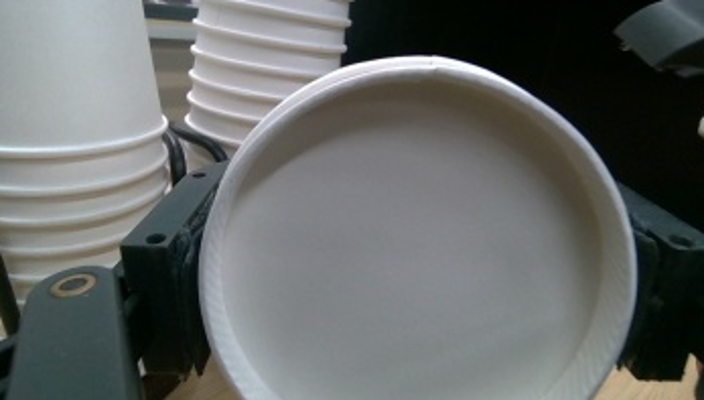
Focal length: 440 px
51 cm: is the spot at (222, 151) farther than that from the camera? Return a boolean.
False

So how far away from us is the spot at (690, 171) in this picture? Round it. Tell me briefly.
Somewhere near 88 cm.

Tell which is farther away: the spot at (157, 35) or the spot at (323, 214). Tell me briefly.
I think the spot at (157, 35).

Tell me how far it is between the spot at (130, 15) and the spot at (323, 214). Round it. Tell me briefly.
Somewhere around 15 cm.

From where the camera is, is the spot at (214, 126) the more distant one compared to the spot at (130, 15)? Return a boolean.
True

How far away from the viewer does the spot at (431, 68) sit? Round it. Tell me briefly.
That's 7 cm.

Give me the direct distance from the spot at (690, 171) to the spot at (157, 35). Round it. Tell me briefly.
~156 cm

